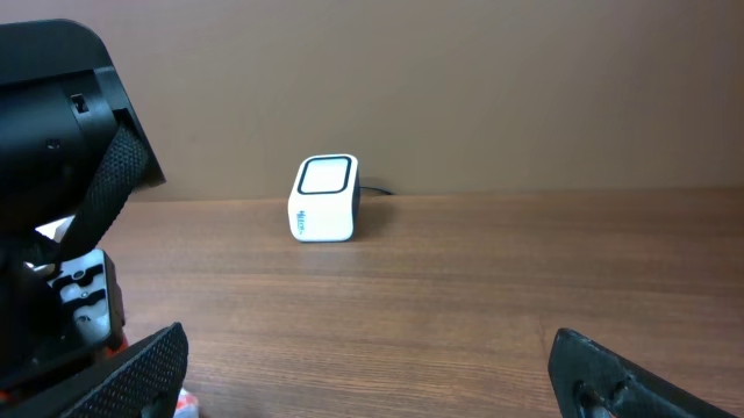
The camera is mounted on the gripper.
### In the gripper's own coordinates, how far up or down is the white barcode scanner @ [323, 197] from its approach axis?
12.9 centimeters down

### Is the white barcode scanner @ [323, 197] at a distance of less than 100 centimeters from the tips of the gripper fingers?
Yes

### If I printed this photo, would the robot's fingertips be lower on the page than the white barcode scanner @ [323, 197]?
Yes

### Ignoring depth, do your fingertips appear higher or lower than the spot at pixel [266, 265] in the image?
Lower

